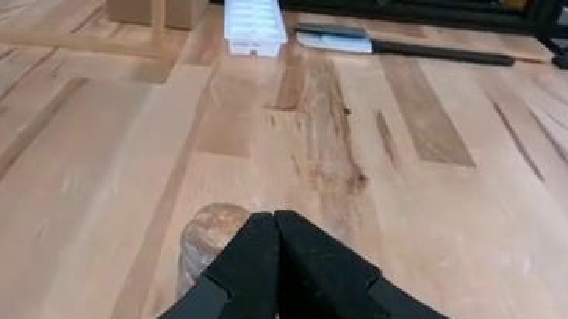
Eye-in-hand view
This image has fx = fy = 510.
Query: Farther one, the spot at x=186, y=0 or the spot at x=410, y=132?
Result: spot at x=186, y=0
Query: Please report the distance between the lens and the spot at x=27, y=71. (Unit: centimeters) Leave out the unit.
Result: 45.3
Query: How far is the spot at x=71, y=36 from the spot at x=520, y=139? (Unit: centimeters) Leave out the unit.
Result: 44.7
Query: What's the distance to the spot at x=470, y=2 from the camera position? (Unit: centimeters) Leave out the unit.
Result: 77.2
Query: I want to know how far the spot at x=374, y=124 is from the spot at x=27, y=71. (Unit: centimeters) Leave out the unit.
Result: 32.5
